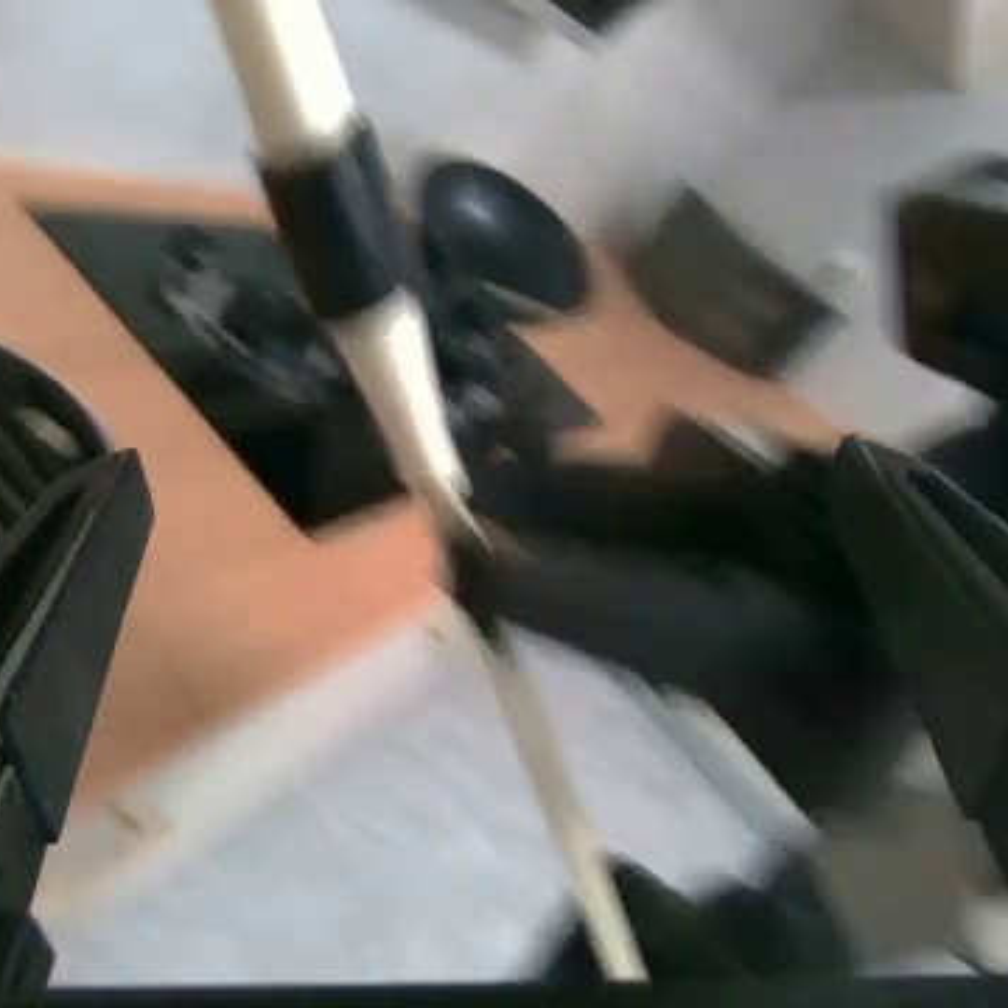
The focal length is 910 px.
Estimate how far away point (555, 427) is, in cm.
111.9
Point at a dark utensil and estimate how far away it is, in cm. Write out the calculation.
Pixel: (499, 239)
Edges: (421, 205), (583, 258)
Size in pixels = √((583 - 421)² + (258 - 205)²) = 170 px
Physical size ≈ 23.6 cm
Depth = focal length × physical size / size in pixels = 910 × 23.6 / 170 = 126.3 cm
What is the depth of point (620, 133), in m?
1.575
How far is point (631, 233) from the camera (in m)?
1.604
